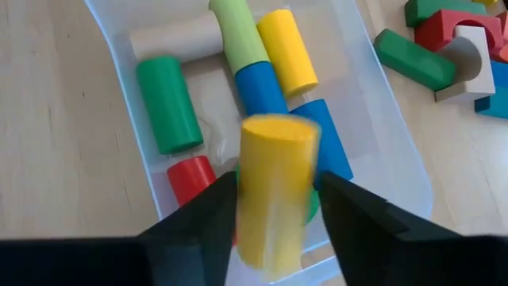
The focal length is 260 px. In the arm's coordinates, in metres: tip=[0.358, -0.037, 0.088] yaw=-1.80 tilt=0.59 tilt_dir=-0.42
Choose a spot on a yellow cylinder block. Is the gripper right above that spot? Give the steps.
Yellow cylinder block: pixel (273, 187)
Going straight down, the gripper lands at: (278, 186)
Offset right in the image ≈ -0.007 m
Offset up in the image ≈ -0.002 m
Image right, in the arm's axes = (cos(yaw), sin(yaw)) = (cos(-1.80), sin(-1.80)) = (-0.227, -0.974)
Image up, in the arm's axes = (-sin(yaw), cos(yaw)) = (0.974, -0.227)
Move = offset right × image right + offset up × image up = -0.007 × (-0.227, -0.974) + (-0.002) × (0.974, -0.227) = (0.000, 0.007) m
New position = tip + move = (0.358, -0.037) + (0.000, 0.007) = (0.358, -0.030) m
Length of the move = √(0.000² + 0.007²) = 0.007 m
Lined up (within 0.02 m)? 0.007 < 0.02, so yes
